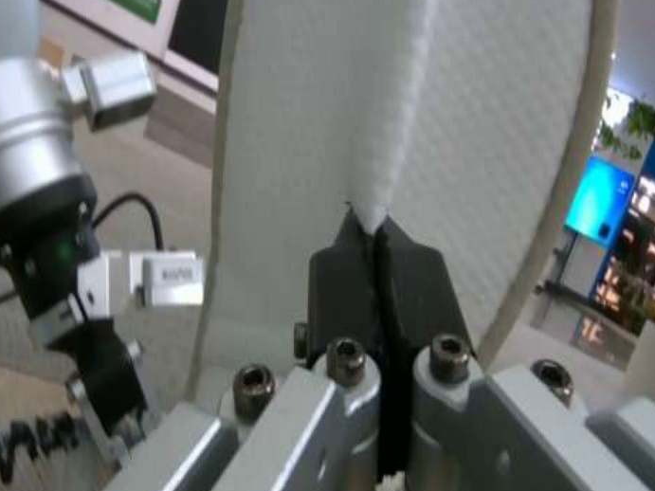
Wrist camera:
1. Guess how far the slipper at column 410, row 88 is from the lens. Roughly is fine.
13 centimetres.
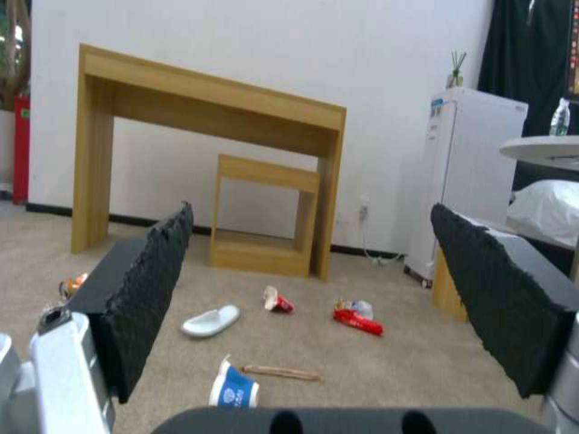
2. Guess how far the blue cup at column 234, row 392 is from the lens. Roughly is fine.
72 centimetres.
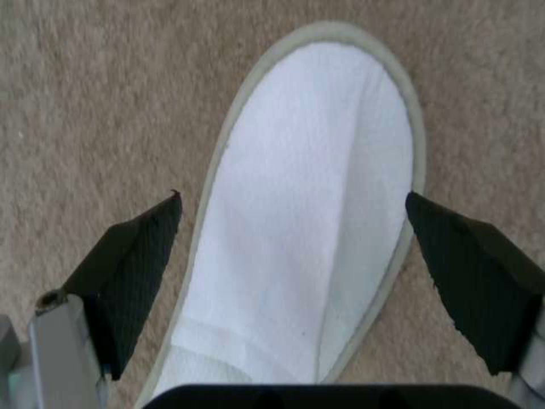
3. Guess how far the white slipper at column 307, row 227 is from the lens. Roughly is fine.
15 centimetres.
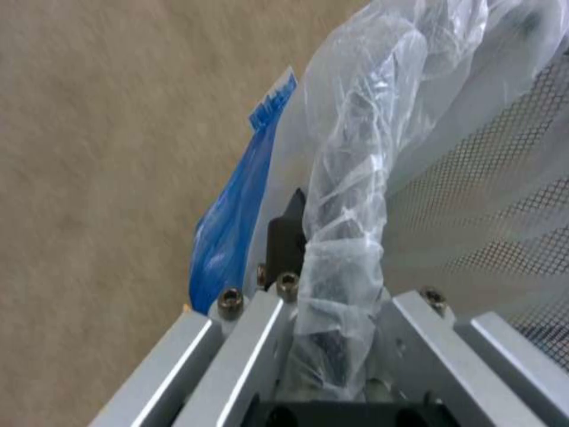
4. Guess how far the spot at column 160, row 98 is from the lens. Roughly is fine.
41 centimetres.
